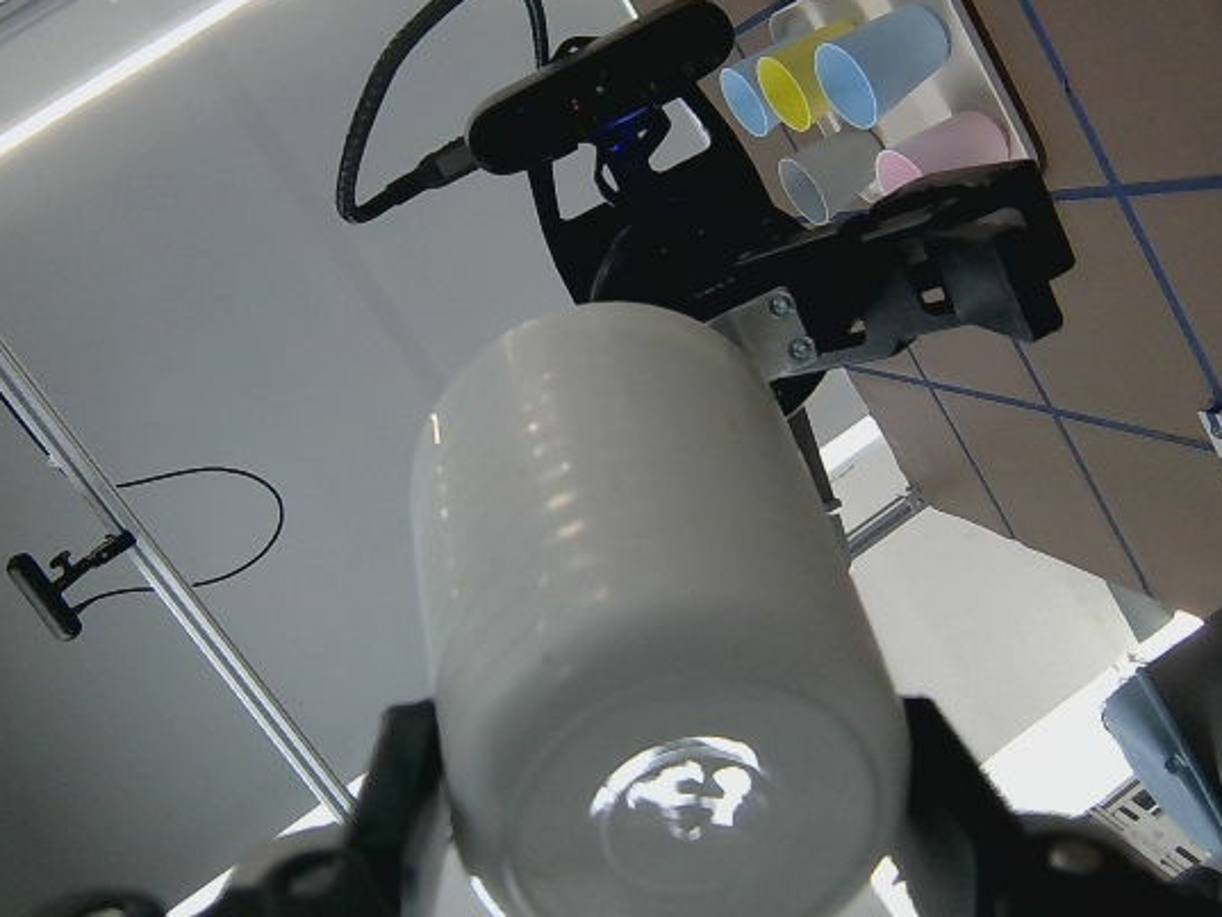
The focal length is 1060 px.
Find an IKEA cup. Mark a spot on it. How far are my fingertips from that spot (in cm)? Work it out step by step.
Where the fingertips would meet: at (660, 752), depth: about 16.0 cm
IKEA cup: at (868, 69), depth: about 81.1 cm
Forward = object depth - fingertip depth = 81.1 - 16.0 = 65.1 cm
Right of the fingertips: about 20.7 cm
Down from the fingertips: about -28.9 cm
Total distance = sqrt(forward^2 + right^2 + down^2) = sqrt(65.1^2 + 20.7^2 + (-28.9)^2) = 74.2 cm
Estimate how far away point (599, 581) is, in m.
0.12
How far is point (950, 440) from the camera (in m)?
1.33
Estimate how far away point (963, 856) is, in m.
0.12
